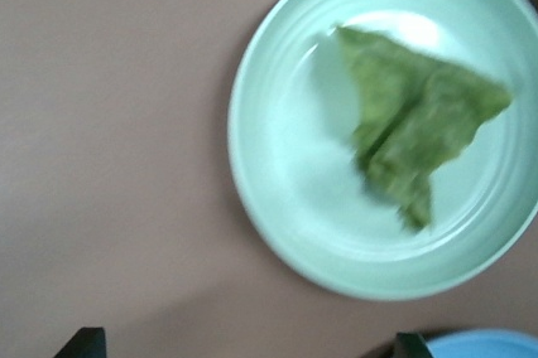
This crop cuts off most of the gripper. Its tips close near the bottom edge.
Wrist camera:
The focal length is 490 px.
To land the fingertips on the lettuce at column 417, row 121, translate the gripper 0.085 m to the right, 0.080 m up and 0.114 m forward.
